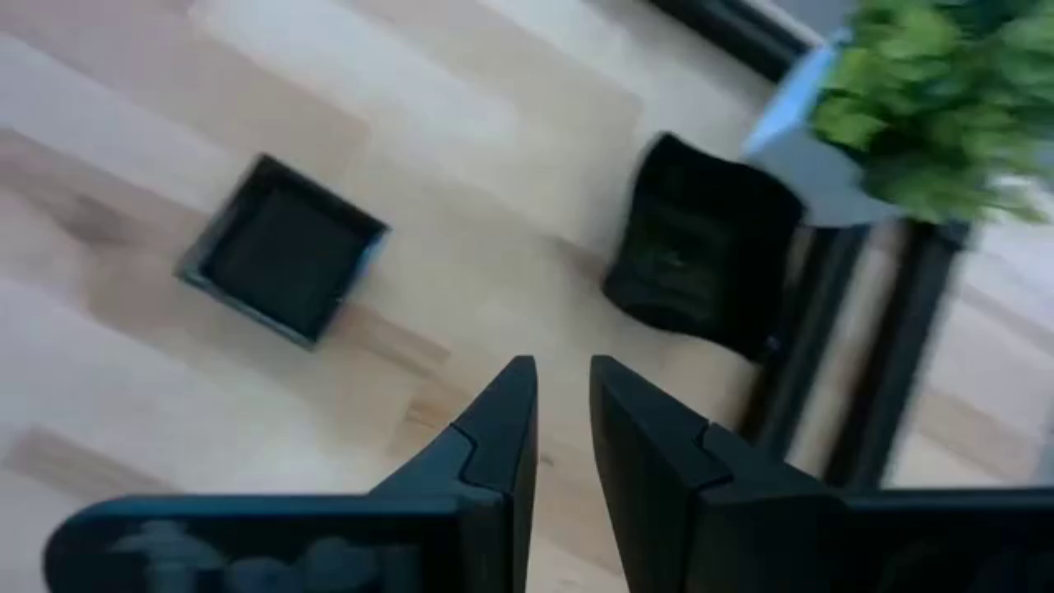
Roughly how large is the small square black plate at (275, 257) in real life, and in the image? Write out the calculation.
True span ≈ 6.1 cm
Opposite edges: (219, 213), (346, 289)
Span in pixels = √((346 − 219)² + (289 − 213)²) = 148 px
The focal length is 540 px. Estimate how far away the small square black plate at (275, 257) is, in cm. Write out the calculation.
Distance from the camera = focal length × true span / span in pixels = 540 × 6.1 / 148 = 22.3 cm
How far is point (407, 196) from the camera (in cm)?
25.3
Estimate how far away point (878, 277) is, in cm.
29.3
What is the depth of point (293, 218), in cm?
23.2
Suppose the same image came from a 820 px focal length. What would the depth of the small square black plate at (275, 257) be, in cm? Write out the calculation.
Distance from the camera = focal length × true span / span in pixels = 820 × 6.1 / 148 = 33.8 cm
